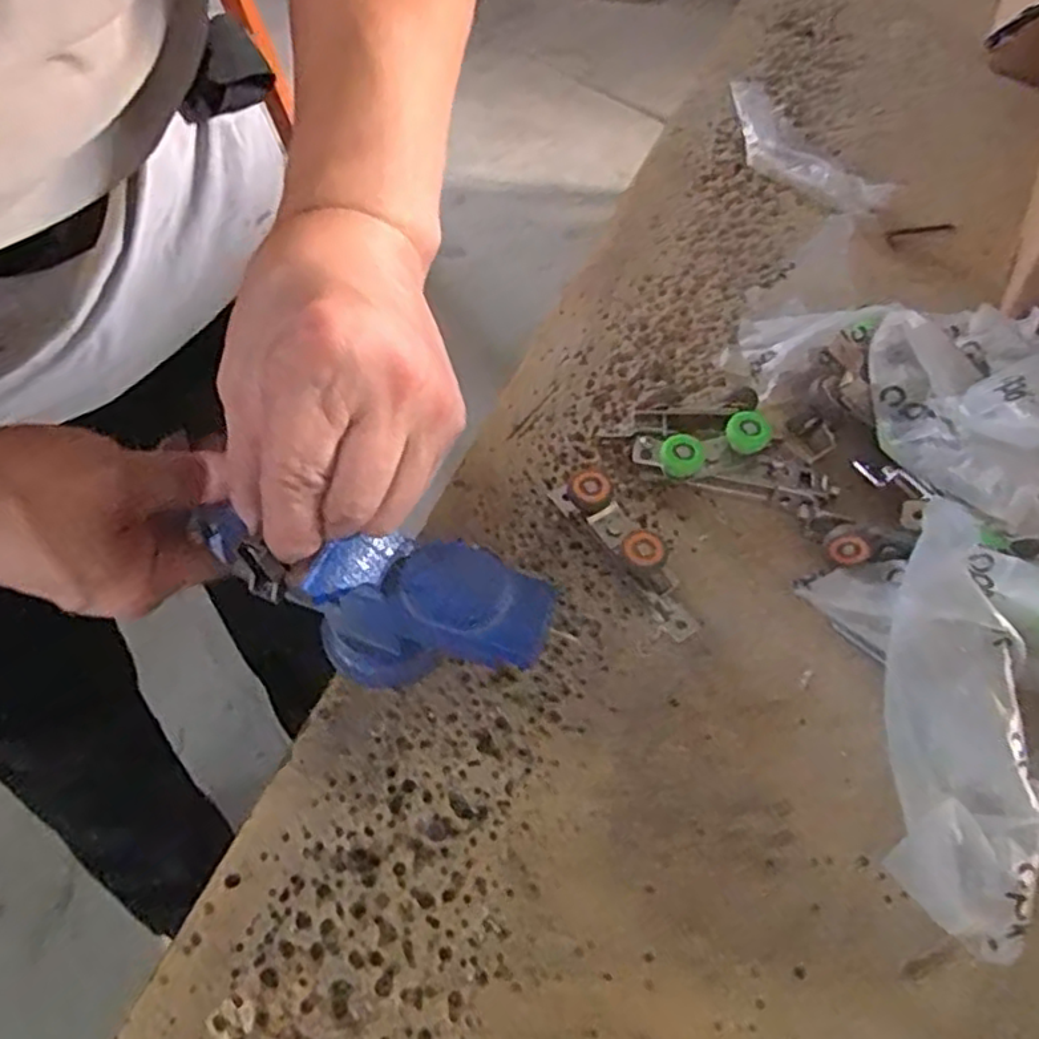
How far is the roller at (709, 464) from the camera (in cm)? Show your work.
Endpoints: (600, 442), (836, 486)
Actual size ≈ 12.6 cm
Size in pixels = √((836 − 600)² + (486 − 442)²) = 240 px
Focal length ≈ 790 px
Distance = focal length × actual size / size in pixels = 790 × 12.6 / 240 = 41.5 cm
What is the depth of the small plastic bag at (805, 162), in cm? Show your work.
Endpoints: (729, 83), (888, 206)
Actual size ≈ 14.8 cm
Size in pixels = √((888 − 729)² + (206 − 83)²) = 201 px
Distance = focal length × actual size / size in pixels = 790 × 14.8 / 201 = 58.2 cm
